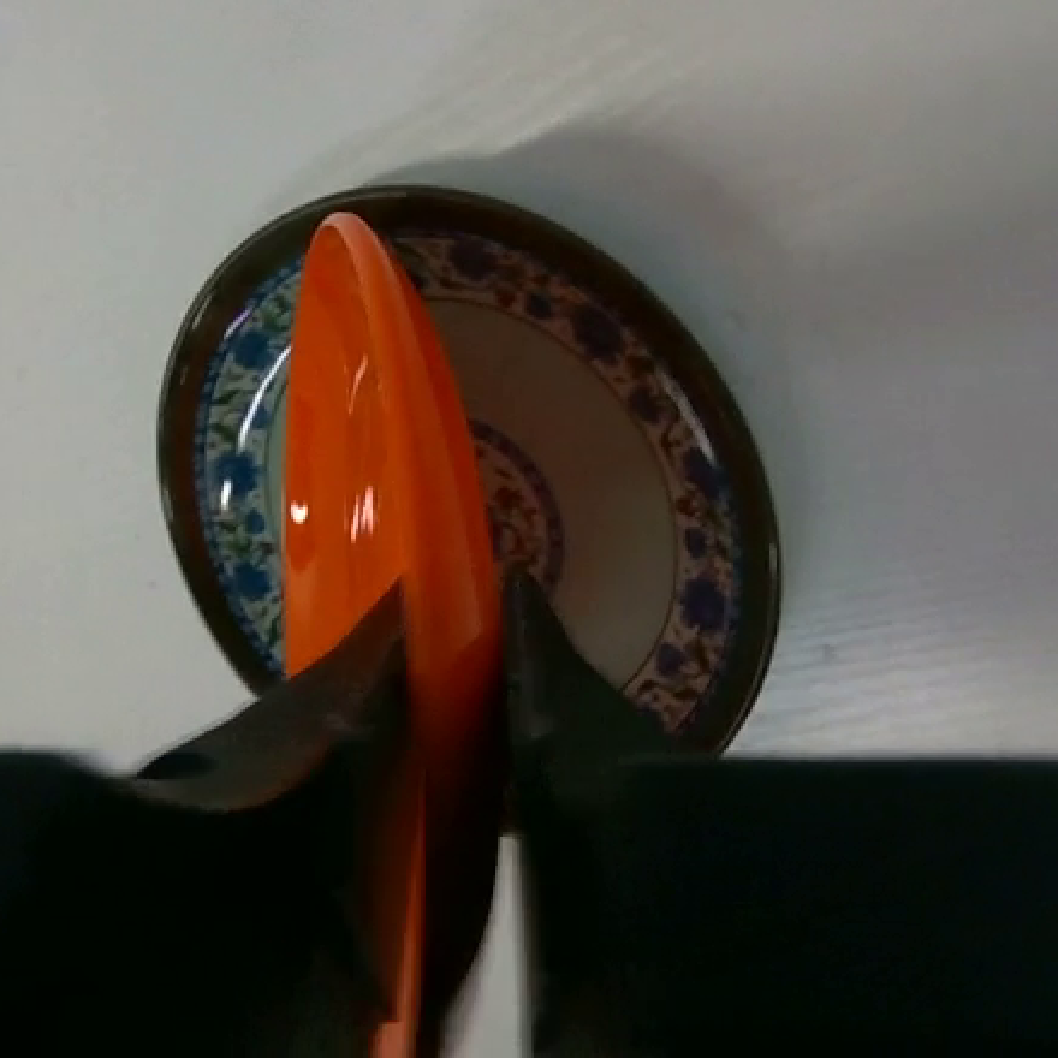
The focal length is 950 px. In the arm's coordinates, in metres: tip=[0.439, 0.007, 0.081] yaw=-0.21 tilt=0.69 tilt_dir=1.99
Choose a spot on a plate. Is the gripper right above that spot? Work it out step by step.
Plate: at (623, 482)
Spot straight below the gripper: (582, 488)
Error right in the picture ≈ 0.010 m
Error up in the picture ≈ 0.003 m
Picture right, in the arm's axes = (cos(yaw), sin(yaw)) = (cos(-0.21), sin(-0.21)) = (0.978, -0.208)
Picture up, in the arm's axes = (-sin(yaw), cos(yaw)) = (0.208, 0.978)
Move = error right · picture right + error up · picture up = 0.010 · (0.978, -0.208) + 0.003 · (0.208, 0.978) = (0.010, 0.001) m
Goal = tip + move = (0.439, 0.007) + (0.010, 0.001) = (0.449, 0.008) m
Length of the move = √(0.010² + 0.001²) = 0.010 m
Lined up (within 0.02 m)? 0.010 < 0.02, so yes
